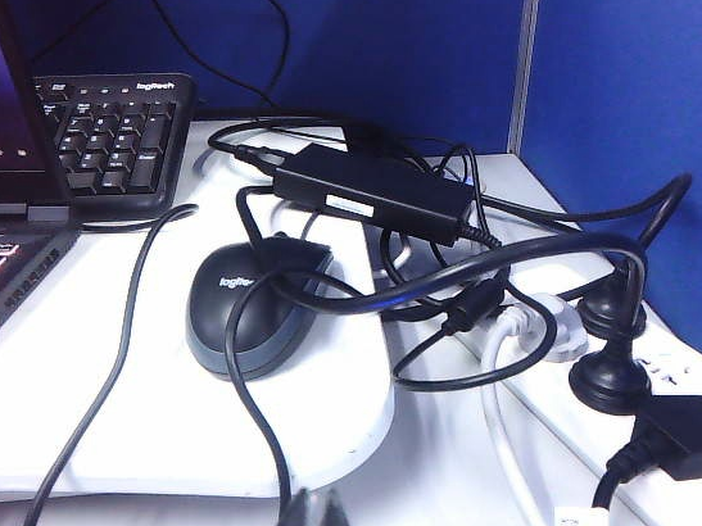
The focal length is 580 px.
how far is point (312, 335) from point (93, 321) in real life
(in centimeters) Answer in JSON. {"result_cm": 11.1}
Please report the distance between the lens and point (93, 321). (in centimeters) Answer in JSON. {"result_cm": 29.6}
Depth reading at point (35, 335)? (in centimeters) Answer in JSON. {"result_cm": 28.8}
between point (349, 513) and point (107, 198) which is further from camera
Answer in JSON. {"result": "point (107, 198)"}
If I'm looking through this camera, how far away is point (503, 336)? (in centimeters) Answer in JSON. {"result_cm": 28.6}
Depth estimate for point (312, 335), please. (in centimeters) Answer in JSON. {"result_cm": 28.0}
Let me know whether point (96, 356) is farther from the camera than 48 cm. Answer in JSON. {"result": false}
